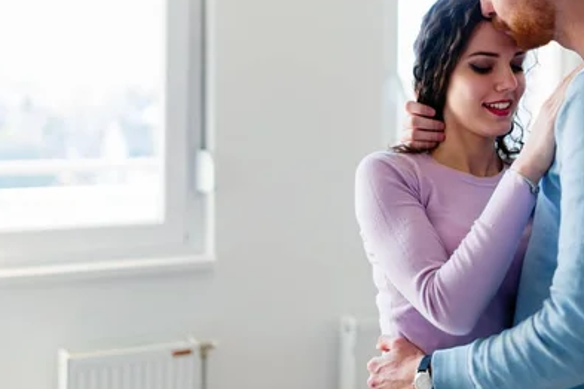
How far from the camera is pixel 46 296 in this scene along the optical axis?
2.42 m

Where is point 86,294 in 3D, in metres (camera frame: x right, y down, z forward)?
(-0.58, 0.28, 2.46)

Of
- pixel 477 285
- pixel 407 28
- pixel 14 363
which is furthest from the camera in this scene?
pixel 407 28

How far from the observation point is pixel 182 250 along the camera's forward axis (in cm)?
265

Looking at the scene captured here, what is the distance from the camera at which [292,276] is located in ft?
8.96

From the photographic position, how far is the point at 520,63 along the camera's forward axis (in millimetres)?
1380

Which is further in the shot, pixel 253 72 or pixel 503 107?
pixel 253 72

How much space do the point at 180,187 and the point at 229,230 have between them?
198 millimetres

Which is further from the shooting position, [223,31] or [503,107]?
[223,31]

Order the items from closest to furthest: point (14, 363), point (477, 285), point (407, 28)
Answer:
point (477, 285)
point (14, 363)
point (407, 28)

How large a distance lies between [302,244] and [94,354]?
0.72 metres

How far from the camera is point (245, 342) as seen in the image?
2.68m

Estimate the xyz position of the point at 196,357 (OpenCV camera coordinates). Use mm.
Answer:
(-272, 467, 2504)

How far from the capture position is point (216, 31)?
256 centimetres

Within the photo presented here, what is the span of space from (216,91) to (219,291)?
0.61 m

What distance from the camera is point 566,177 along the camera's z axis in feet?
3.27

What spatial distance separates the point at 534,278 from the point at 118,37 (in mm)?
1690

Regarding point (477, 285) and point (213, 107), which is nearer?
point (477, 285)

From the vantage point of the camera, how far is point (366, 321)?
2.73m

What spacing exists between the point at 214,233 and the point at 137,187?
27 cm

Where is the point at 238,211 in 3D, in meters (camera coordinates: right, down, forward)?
(-0.16, 0.05, 2.64)

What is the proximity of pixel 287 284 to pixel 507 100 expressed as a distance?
1.48 m

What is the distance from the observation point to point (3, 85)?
7.86 feet
